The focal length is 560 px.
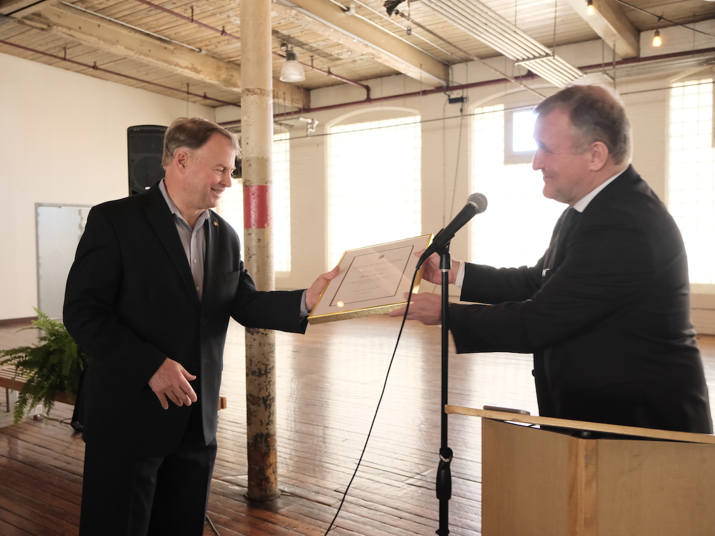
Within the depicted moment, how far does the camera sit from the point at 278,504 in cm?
318

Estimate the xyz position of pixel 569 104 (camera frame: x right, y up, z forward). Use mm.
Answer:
(623, 480, 1644)

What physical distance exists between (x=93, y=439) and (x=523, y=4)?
778cm

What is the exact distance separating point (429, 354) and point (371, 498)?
414cm

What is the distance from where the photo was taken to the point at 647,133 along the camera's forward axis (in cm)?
878

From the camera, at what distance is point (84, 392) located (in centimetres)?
202

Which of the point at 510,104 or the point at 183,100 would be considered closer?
the point at 510,104

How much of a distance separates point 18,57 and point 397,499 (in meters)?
10.5

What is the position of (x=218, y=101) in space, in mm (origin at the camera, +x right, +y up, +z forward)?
(-3375, 4024, 13688)

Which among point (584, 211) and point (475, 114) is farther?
point (475, 114)

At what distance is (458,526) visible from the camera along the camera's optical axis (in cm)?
288

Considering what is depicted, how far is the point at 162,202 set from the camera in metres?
1.93

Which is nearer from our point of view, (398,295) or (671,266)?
(671,266)

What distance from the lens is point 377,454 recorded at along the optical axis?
12.9 feet

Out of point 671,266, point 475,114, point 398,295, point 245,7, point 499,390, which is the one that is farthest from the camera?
point 475,114

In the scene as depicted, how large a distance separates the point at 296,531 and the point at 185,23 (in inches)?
311

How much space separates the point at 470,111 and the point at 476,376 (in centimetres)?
604

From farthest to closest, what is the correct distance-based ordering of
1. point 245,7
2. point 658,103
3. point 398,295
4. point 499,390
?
point 658,103 → point 499,390 → point 245,7 → point 398,295

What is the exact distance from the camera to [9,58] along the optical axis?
32.5 ft

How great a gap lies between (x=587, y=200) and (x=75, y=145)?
11.4 m

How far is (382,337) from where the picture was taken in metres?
8.84

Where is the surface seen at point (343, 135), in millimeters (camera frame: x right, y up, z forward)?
(-303, 2869, 12176)

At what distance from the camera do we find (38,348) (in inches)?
155
